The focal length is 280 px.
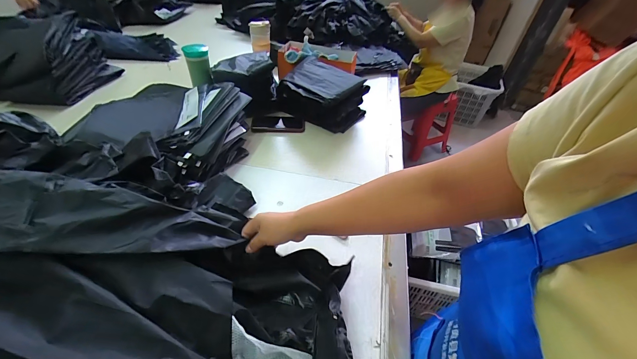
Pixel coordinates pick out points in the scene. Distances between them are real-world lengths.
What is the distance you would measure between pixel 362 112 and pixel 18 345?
0.988 m

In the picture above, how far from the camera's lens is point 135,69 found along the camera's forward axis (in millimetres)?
1158

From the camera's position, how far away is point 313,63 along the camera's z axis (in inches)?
40.74

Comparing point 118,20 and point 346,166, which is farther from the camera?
point 118,20

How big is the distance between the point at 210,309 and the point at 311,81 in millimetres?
752

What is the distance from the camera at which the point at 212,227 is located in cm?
48.7

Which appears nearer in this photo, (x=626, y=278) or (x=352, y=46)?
(x=626, y=278)

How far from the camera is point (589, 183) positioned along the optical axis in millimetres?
182

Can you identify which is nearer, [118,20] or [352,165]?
[352,165]

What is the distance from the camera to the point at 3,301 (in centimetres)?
36.4

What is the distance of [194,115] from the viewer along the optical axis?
0.685m

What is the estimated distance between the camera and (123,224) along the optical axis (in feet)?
1.422

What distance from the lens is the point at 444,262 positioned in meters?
1.096

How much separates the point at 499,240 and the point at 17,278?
57.4cm

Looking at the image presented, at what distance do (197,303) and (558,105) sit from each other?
0.479 m

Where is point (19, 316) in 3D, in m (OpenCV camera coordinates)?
(-0.380, 0.173, 0.355)

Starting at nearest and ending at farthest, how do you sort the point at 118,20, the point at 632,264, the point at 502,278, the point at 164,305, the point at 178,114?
the point at 632,264
the point at 502,278
the point at 164,305
the point at 178,114
the point at 118,20

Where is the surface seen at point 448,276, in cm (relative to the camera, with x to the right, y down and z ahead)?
(51.5, 38.1, 110.6)

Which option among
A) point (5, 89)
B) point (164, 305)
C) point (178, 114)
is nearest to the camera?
point (164, 305)

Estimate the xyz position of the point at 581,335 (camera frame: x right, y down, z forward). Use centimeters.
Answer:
(15.4, 9.1, 16.4)

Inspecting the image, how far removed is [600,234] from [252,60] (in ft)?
3.327

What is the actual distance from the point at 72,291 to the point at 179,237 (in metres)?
0.142

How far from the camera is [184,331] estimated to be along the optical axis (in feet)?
1.309
